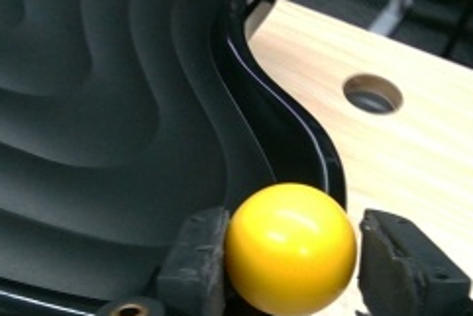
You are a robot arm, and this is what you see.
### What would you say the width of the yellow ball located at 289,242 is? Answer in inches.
The yellow ball located at 289,242 has a width of 1.2 in.

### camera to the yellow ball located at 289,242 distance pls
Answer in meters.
Seen from the camera, the yellow ball located at 289,242 lies at a depth of 0.093 m.

